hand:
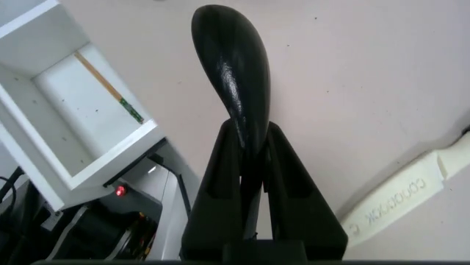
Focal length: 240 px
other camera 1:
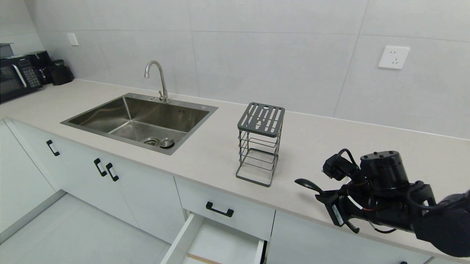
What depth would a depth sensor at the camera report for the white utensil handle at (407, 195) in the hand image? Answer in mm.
around 172 mm
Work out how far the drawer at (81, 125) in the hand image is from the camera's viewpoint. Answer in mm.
around 563 mm
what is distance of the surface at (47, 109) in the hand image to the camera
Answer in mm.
around 525 mm
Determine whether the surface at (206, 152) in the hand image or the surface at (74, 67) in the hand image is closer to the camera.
the surface at (206, 152) in the hand image
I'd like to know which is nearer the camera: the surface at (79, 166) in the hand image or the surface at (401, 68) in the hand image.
the surface at (401, 68) in the hand image
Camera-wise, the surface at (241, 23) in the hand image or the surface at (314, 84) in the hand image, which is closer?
the surface at (241, 23) in the hand image
